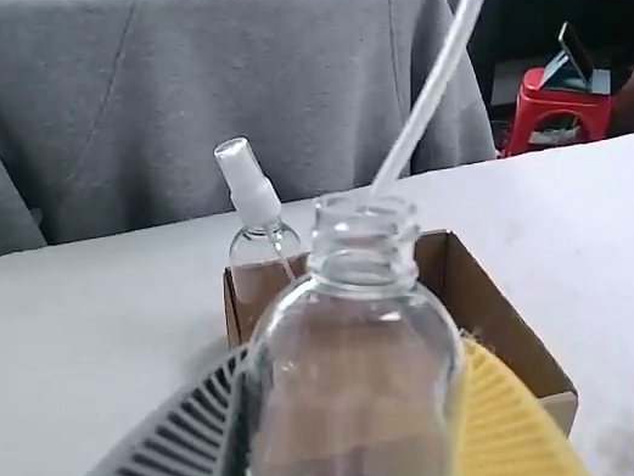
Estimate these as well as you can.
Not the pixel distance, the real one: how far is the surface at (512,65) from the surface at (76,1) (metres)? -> Roughly 1.572 metres in a straight line.
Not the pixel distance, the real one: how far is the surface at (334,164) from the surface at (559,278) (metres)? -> Roughly 0.239 metres in a straight line.
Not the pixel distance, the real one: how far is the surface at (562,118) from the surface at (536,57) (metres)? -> Roughly 0.489 metres in a straight line.
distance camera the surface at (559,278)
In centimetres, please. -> Depth: 41.7 centimetres.
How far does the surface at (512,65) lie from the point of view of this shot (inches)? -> I'd say 68.5 inches.
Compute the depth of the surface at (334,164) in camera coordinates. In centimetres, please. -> Around 55.1 centimetres.
